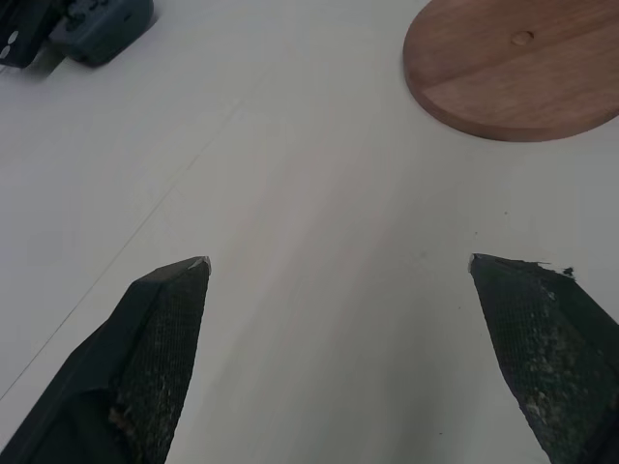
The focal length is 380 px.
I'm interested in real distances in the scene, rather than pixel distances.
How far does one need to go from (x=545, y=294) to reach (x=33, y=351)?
0.27 meters

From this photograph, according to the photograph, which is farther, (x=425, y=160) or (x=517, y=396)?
(x=425, y=160)

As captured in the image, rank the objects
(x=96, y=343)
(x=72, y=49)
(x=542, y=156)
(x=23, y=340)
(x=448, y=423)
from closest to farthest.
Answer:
(x=96, y=343) < (x=448, y=423) < (x=542, y=156) < (x=23, y=340) < (x=72, y=49)

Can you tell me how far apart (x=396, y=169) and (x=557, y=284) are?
6.02 inches

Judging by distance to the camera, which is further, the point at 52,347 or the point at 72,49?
the point at 72,49

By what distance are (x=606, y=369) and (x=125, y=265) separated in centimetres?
24.3

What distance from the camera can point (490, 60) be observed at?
0.22m

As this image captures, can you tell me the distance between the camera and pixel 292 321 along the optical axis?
190mm

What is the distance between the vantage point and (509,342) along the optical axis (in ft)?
0.27

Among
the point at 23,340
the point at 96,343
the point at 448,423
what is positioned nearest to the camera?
the point at 96,343

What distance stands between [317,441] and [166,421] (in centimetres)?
10.0

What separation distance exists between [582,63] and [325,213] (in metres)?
0.17

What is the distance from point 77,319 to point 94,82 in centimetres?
23.5

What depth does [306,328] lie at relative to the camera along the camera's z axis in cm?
18.6

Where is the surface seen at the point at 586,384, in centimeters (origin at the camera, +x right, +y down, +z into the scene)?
(4.5, 2.5, 6.1)

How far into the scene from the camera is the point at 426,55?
0.783ft

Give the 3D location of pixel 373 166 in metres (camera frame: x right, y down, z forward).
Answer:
(0.038, -0.039, 0.223)

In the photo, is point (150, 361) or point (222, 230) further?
point (222, 230)

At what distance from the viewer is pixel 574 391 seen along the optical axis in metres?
0.06

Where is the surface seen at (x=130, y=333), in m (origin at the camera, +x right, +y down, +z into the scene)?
(-0.030, 0.017, 0.063)

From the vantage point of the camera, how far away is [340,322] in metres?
0.18

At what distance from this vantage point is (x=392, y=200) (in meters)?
0.21

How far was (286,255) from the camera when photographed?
0.21 metres
